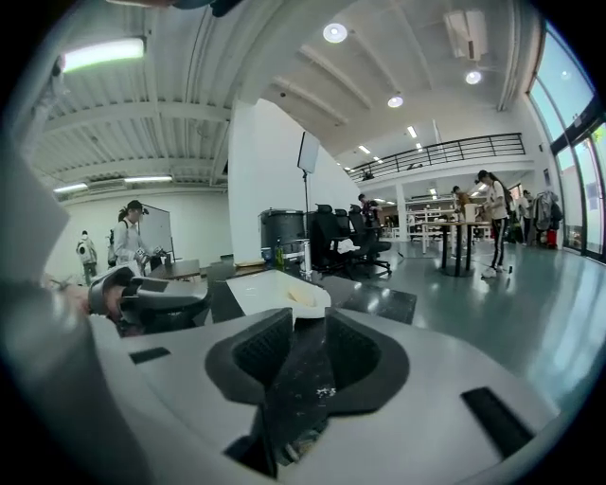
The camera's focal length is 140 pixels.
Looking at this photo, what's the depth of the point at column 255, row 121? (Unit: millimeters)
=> 1524 millimeters
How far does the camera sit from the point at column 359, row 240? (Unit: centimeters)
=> 234.2 centimeters
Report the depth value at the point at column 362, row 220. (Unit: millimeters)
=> 2530 millimeters
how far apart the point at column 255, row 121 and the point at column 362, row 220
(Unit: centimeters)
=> 234.8 centimeters
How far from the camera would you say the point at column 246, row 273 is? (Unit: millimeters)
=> 800 millimeters
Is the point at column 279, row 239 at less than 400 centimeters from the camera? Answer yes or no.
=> Yes
